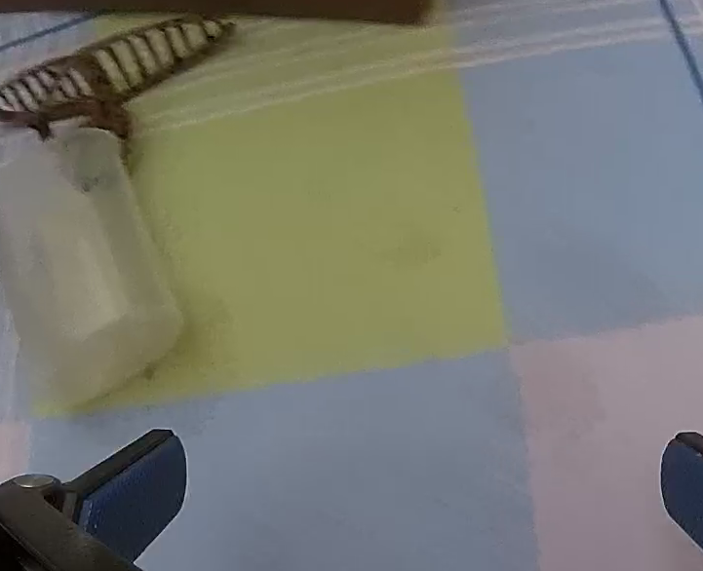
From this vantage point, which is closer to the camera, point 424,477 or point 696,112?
point 424,477

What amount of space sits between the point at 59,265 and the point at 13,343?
1.40 inches

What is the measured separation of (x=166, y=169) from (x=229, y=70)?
4.4 cm

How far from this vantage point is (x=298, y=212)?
22.4 cm

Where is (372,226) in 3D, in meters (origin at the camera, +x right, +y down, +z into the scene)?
(0.006, -0.017, 0.216)

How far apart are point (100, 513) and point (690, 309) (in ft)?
0.51

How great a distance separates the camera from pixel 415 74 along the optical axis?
0.23m

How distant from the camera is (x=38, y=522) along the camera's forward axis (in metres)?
0.08

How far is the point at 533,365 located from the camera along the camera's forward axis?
0.19 m

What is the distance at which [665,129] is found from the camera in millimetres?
206

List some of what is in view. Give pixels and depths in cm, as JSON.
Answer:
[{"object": "pale plastic container", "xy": [85, 260], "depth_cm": 21.7}]

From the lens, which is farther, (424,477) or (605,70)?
(605,70)

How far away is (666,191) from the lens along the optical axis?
0.20 meters

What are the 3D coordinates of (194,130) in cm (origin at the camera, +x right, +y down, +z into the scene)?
(-5.6, -5.4, 24.8)

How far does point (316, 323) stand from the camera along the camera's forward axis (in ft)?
0.68

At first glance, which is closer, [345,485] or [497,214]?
[345,485]

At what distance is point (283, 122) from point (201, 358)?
0.274ft

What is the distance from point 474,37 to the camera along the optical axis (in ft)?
0.78
